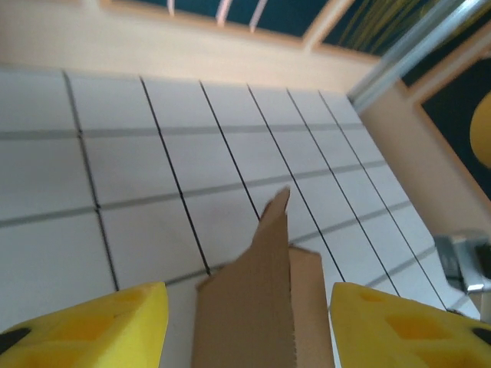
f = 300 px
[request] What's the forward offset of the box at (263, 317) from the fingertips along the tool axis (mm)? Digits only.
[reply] 59
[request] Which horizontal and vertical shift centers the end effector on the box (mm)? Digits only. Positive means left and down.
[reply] -10, 80
